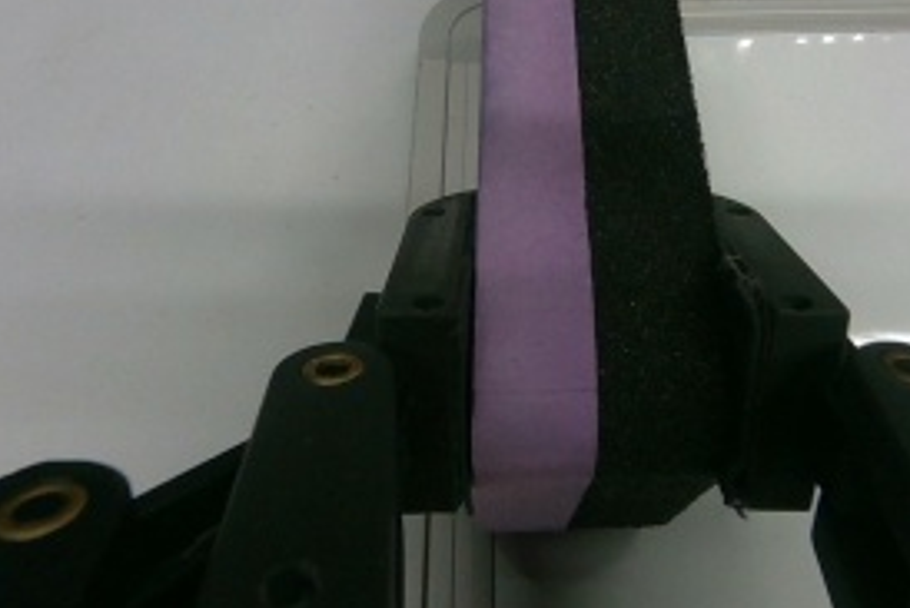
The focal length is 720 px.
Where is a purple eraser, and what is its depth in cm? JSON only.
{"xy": [533, 343], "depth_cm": 7.4}
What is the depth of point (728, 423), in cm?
7.4
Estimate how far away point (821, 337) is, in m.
0.071
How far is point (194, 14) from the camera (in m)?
0.187
